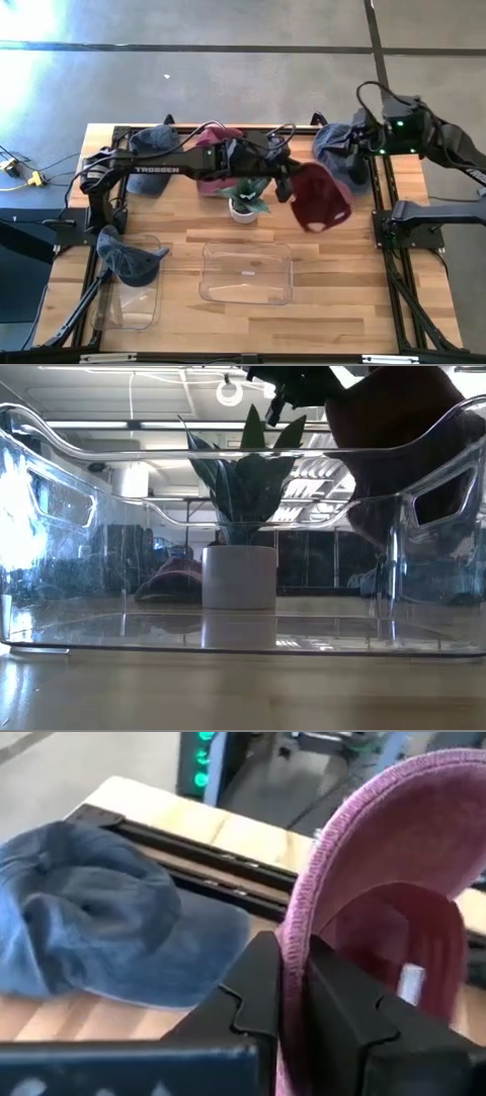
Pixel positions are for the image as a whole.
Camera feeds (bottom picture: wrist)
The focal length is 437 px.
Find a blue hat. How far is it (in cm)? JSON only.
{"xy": [82, 911], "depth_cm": 38.4}
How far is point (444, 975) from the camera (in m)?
0.165
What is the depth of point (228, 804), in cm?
200.8
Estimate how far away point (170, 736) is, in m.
2.788
